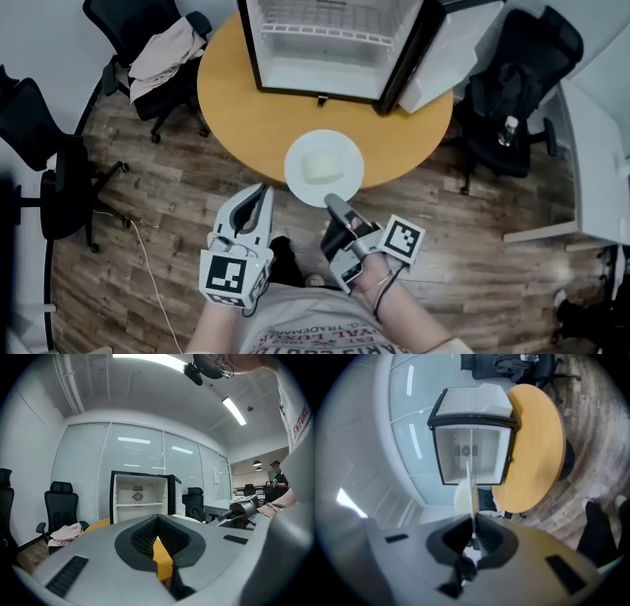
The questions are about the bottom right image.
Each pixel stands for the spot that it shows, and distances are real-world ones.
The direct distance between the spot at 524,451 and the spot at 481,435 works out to 34 centimetres.
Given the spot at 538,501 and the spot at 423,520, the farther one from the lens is the spot at 423,520.
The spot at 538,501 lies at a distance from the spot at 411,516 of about 275 centimetres.
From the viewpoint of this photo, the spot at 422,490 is 152 centimetres away.
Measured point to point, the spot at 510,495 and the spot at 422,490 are 180 centimetres apart.
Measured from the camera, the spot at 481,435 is 52 centimetres away.
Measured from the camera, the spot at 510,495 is 44 centimetres away.
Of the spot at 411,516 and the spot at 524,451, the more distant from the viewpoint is the spot at 411,516.
